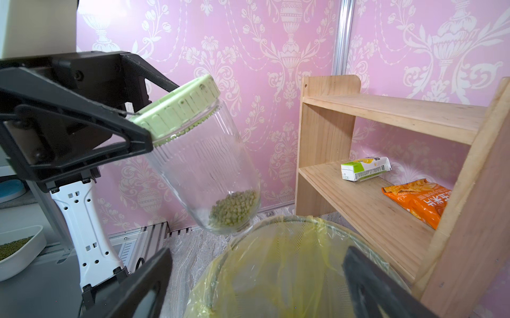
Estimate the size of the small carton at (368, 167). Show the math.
Physical size ≈ 14.8 cm
Edge pixels: (341, 174), (389, 162)
Size in the image = √((389 − 341)² + (174 − 162)²) = 49 px
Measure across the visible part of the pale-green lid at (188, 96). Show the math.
Physical size ≈ 5.7 cm
Edge pixels: (148, 130), (212, 78)
Size in the image = √((212 − 148)² + (130 − 78)²) = 82 px
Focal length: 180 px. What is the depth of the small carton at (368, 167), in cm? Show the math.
Depth = focal length × physical size ÷ size in the image = 180 × 14.8 ÷ 49 = 54.4 cm
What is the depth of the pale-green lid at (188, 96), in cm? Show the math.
Depth = focal length × physical size ÷ size in the image = 180 × 5.7 ÷ 82 = 12.5 cm
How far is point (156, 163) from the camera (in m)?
0.137
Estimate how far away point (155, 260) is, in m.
0.083
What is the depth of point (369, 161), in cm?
51.0
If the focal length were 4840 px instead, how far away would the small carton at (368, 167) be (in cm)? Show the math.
Depth = focal length × physical size ÷ size in the image = 4840 × 14.8 ÷ 49 = 1461.9 cm
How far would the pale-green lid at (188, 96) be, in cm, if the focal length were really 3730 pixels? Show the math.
Depth = focal length × physical size ÷ size in the image = 3730 × 5.7 ÷ 82 = 259.3 cm
